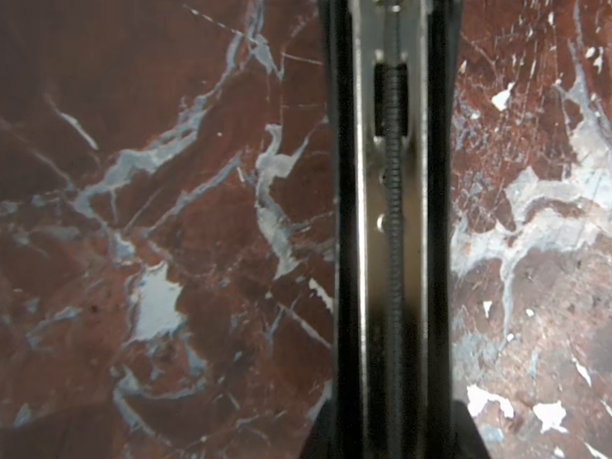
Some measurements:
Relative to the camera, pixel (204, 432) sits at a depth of 0.132 m.
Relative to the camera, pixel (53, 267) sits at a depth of 0.135 m.
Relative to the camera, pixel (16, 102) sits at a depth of 0.134 m.
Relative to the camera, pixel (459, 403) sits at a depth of 0.074 m.
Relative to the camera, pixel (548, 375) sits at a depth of 0.114 m.
